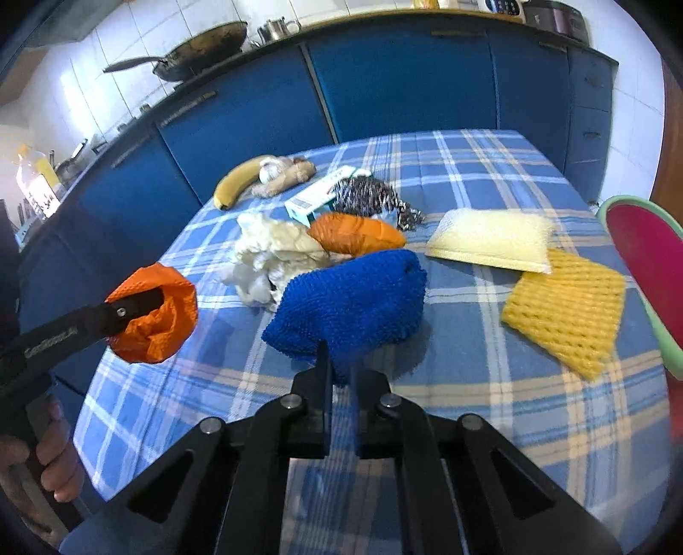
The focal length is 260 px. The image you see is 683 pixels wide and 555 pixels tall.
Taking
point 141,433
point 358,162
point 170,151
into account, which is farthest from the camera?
point 170,151

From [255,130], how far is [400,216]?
1.563 ft

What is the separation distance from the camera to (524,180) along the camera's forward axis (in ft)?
0.71

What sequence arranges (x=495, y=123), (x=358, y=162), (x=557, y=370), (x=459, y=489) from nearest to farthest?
(x=459, y=489) < (x=557, y=370) < (x=358, y=162) < (x=495, y=123)

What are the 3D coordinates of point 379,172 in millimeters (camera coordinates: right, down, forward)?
(49, -134, 297)

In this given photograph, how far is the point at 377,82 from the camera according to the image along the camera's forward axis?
0.46m

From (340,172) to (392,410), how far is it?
0.879 feet

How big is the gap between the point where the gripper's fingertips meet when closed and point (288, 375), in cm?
4.8

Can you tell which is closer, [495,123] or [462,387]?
[462,387]

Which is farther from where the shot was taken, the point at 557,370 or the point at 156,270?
the point at 156,270

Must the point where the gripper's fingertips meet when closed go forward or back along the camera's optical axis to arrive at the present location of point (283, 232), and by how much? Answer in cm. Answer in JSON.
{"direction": "forward", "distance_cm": 2.9}

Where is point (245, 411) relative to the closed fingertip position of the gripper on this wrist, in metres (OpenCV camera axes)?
(-0.061, 0.046, 0.016)

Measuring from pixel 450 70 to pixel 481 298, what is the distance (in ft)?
2.03

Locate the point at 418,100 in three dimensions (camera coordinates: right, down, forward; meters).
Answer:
(0.188, -0.435, 0.495)

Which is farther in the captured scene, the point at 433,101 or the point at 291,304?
the point at 433,101

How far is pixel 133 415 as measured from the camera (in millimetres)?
158

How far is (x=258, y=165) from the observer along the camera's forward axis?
0.40 metres

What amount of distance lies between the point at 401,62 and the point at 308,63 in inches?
8.15

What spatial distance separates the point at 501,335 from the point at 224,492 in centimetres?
15.3

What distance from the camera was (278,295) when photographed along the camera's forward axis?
0.17m

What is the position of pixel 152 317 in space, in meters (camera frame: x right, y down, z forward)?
(-0.116, 0.022, 0.131)

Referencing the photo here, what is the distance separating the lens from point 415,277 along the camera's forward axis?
114 millimetres

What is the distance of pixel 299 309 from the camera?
120 millimetres

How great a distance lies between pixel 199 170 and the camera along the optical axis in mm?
536

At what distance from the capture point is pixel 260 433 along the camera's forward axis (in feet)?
0.20

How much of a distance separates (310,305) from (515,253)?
0.13 metres

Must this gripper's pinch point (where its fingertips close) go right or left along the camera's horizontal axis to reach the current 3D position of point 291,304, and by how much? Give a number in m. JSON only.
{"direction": "left", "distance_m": 0.024}
